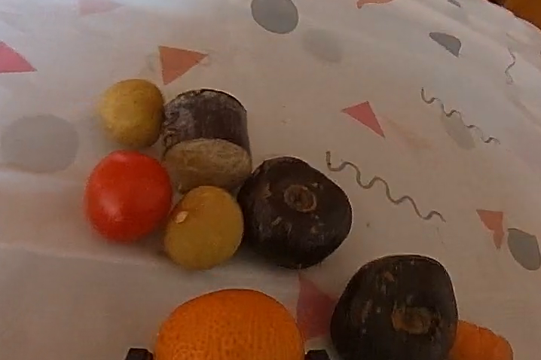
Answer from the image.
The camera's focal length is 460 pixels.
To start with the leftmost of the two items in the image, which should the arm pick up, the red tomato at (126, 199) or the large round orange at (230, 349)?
the red tomato

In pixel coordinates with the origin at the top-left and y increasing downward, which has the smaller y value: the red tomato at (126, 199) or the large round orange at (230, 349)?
the red tomato

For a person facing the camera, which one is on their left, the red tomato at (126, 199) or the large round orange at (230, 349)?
the large round orange

